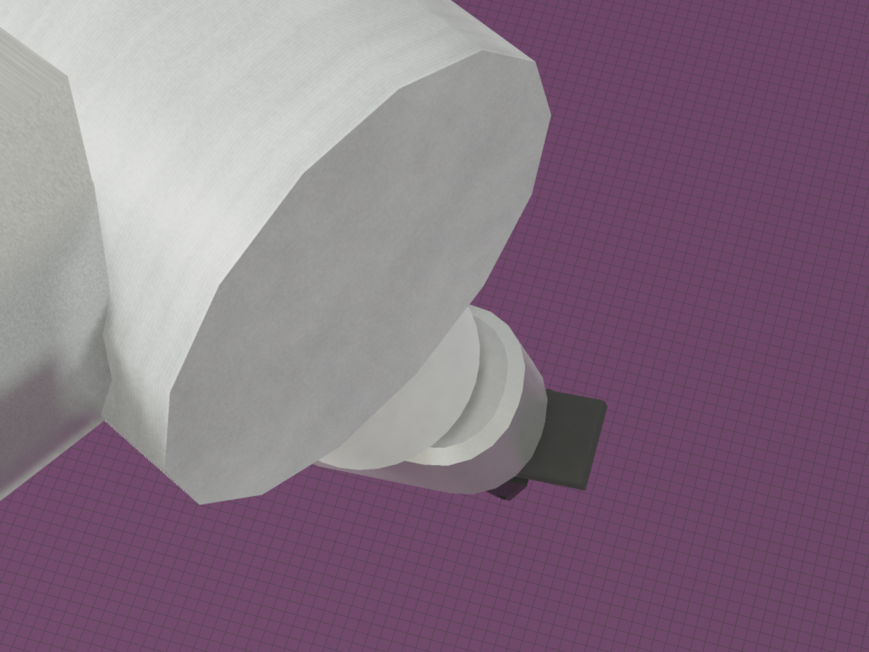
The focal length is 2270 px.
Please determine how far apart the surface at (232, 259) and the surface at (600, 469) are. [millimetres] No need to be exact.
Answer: It's about 1365 mm.
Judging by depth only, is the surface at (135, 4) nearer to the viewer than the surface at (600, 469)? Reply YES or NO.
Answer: YES
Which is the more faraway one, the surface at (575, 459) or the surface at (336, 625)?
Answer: The surface at (336, 625), it's more distant.
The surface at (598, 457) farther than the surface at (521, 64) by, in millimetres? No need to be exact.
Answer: I'd say 1318 mm.
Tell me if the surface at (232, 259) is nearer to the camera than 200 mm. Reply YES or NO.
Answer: NO
